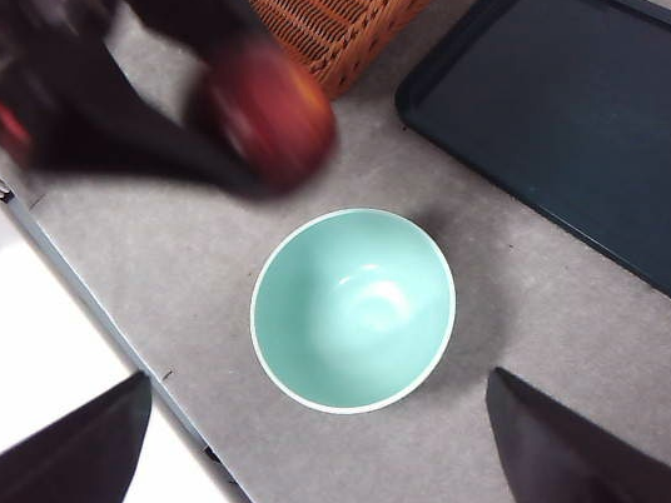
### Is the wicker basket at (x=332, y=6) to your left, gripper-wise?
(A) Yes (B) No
(B) No

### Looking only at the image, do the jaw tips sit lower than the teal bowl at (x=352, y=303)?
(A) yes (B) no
(A) yes

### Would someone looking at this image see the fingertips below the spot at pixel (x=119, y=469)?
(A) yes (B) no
(B) no

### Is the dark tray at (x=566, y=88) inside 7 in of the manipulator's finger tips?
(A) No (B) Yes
(A) No

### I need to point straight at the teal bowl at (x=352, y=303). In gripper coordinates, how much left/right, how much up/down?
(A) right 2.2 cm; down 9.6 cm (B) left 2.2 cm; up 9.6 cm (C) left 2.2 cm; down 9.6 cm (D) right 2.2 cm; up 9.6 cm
(A) right 2.2 cm; down 9.6 cm

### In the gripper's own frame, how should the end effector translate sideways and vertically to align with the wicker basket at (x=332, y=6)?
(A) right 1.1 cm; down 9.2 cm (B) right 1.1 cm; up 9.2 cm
(B) right 1.1 cm; up 9.2 cm

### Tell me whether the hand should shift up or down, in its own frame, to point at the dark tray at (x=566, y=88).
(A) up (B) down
(A) up

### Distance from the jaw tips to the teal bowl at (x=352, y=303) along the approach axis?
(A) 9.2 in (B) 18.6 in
(A) 9.2 in

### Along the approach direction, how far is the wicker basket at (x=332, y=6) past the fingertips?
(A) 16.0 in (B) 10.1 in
(A) 16.0 in

